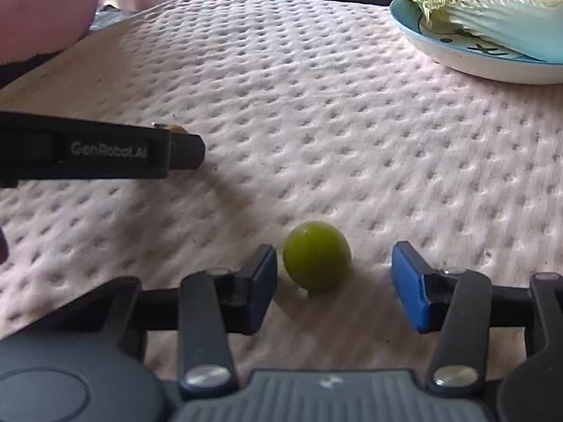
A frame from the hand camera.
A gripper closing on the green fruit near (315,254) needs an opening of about 27 millimeters.
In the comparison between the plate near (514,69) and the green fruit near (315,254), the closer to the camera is the green fruit.
